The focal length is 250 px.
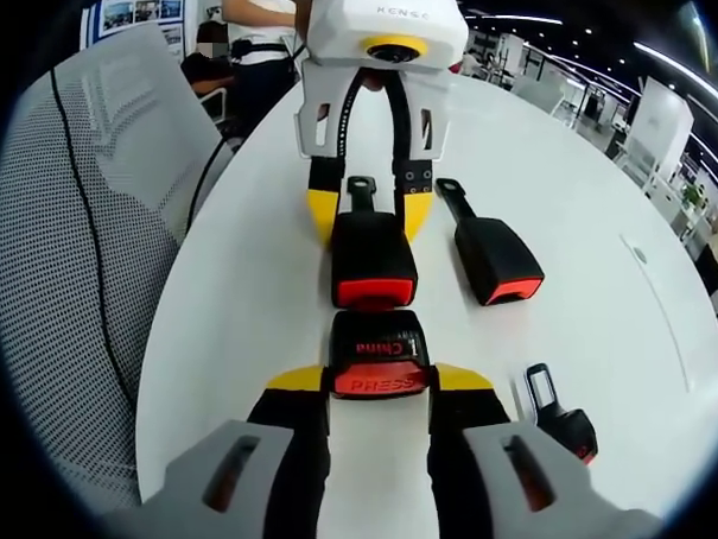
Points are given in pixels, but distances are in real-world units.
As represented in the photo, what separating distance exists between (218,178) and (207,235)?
11.4cm

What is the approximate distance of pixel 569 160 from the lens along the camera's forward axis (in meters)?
0.393

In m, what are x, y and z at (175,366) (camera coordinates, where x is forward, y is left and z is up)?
(0.125, 0.122, -0.065)

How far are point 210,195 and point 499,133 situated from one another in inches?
20.93

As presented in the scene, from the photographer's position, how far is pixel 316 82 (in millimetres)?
120

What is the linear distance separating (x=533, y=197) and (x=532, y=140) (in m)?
0.300

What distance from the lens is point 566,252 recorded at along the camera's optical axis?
0.211m

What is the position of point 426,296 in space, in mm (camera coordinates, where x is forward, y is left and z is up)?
(172, -47, -19)

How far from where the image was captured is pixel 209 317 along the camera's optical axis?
0.152 m

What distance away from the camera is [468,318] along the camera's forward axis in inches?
6.36

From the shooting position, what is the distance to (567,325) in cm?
15.5

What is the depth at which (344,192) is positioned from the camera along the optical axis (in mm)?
243

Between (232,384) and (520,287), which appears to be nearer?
(232,384)

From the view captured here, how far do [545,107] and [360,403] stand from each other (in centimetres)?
155.4

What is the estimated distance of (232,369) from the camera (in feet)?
0.431

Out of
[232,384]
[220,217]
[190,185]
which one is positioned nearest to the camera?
[232,384]

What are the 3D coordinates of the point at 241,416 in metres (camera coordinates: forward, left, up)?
(0.114, 0.067, -0.083)

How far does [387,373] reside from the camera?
0.366 ft

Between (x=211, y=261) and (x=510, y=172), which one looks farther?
(x=510, y=172)

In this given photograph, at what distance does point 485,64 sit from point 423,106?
4331mm

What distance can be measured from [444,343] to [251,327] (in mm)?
125

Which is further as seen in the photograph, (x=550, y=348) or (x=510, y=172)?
(x=510, y=172)

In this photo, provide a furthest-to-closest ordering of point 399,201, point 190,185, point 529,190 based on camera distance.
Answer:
point 529,190 → point 190,185 → point 399,201
